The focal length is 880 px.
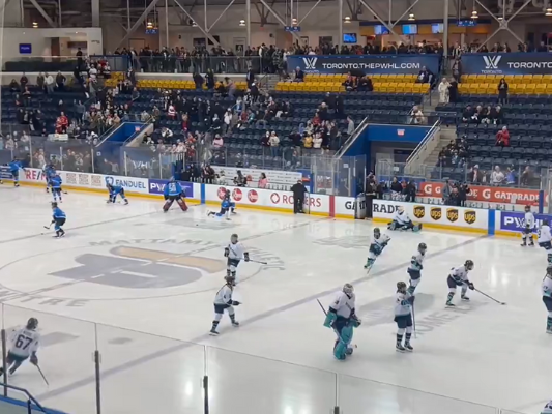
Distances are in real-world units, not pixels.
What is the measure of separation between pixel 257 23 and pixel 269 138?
530 inches

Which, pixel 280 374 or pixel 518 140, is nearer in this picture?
pixel 280 374

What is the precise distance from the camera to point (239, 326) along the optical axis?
47.1 ft

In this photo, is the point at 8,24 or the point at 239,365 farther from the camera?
the point at 8,24

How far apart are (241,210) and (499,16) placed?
16.1 m

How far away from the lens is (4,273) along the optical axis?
727 inches

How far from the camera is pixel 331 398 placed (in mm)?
7889

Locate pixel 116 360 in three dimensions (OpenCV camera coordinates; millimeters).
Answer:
(-1588, 1531, 8817)

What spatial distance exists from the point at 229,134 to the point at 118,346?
24.2 meters

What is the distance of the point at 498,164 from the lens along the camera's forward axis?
83.7 ft

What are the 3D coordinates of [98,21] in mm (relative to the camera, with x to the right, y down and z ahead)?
(-8799, -9237, 44018)

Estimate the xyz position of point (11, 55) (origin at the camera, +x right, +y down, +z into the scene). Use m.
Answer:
(-12.75, -7.32, 42.82)

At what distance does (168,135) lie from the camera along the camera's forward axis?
1309 inches

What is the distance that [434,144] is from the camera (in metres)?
28.5

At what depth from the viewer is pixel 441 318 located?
1489 centimetres

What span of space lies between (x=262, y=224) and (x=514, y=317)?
1098 cm

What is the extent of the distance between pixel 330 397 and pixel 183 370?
1552 mm

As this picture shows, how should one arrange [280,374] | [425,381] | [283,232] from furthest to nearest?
[283,232] > [425,381] > [280,374]

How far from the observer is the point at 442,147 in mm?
28514

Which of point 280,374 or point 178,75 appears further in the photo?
point 178,75

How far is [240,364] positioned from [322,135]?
21.9 meters

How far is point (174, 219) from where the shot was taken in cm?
2566

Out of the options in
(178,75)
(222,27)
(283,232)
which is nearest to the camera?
(283,232)
